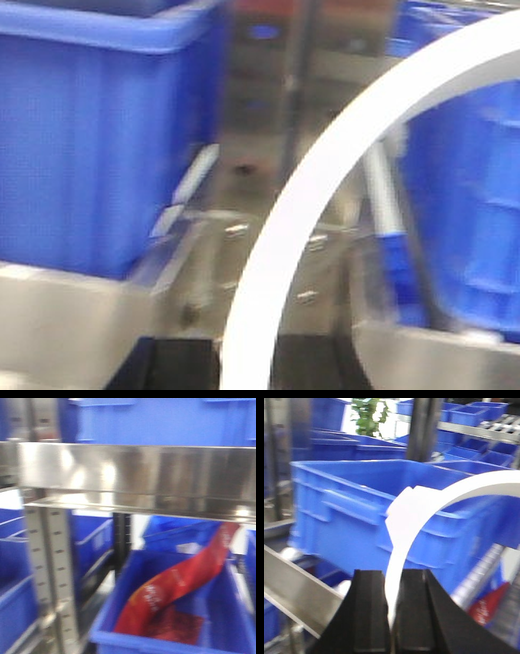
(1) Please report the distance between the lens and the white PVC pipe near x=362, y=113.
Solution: 5.7 inches.
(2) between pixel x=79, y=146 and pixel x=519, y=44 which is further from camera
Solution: Pixel x=79, y=146.
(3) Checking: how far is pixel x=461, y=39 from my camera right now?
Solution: 5.9 inches.
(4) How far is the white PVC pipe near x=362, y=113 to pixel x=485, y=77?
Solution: 1.3 inches.
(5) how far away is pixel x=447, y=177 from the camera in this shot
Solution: 19.2 inches.
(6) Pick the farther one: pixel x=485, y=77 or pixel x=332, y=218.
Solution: Pixel x=332, y=218.
